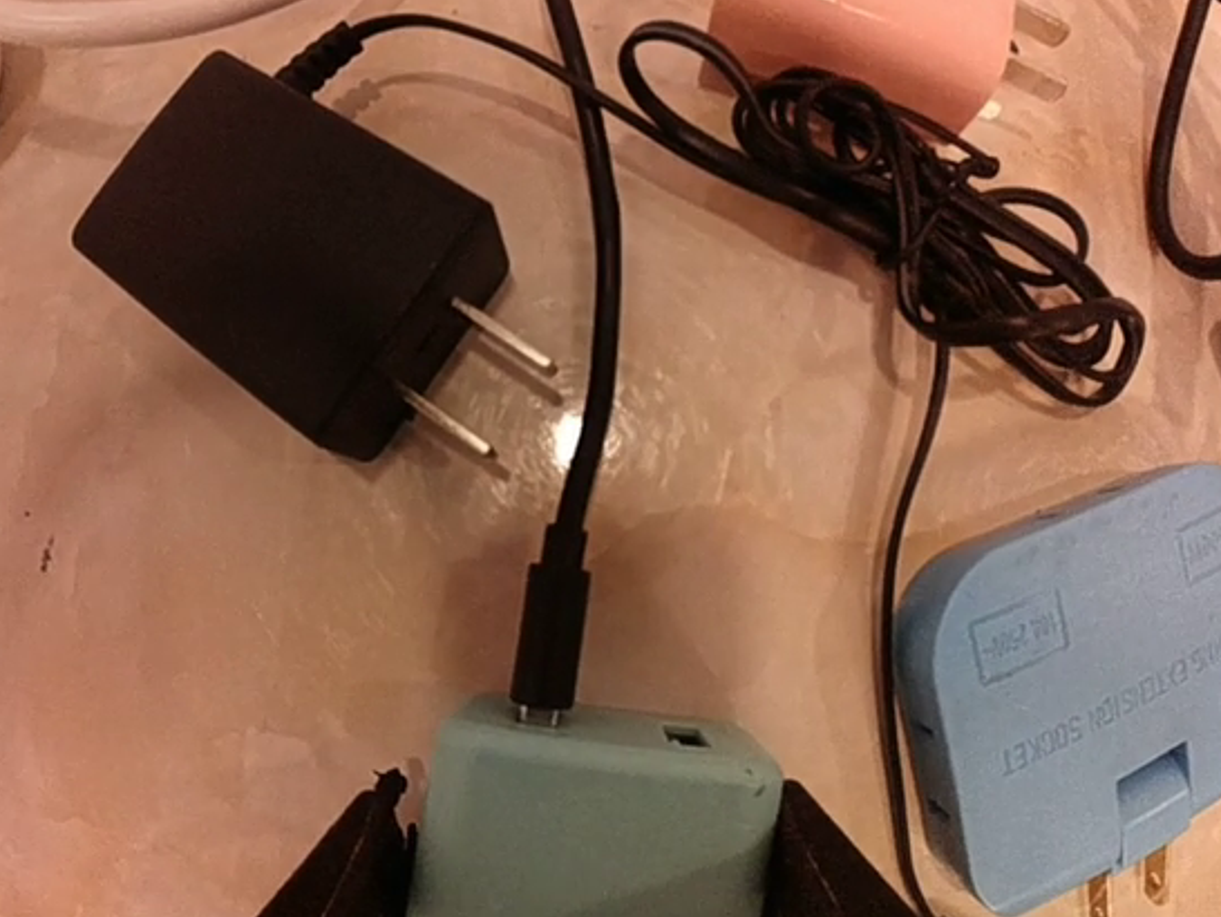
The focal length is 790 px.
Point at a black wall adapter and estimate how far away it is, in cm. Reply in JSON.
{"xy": [300, 249], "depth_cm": 8.8}
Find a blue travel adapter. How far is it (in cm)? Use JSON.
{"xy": [1090, 651], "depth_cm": 8.7}
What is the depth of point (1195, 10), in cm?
9.9
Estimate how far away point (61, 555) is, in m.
0.11
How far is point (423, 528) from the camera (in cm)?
10.9
